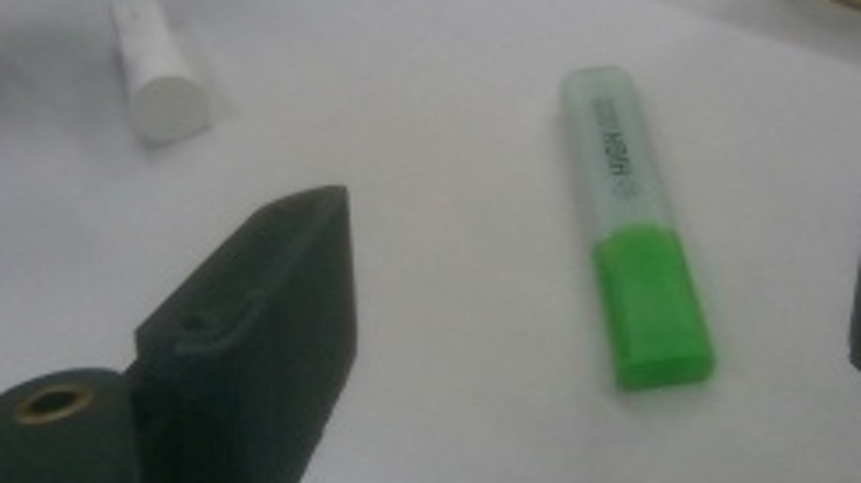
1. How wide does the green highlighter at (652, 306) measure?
The green highlighter at (652, 306) is roughly 0.8 inches across.
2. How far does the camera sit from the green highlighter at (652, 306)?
The green highlighter at (652, 306) appears at a camera distance of 7.3 inches.
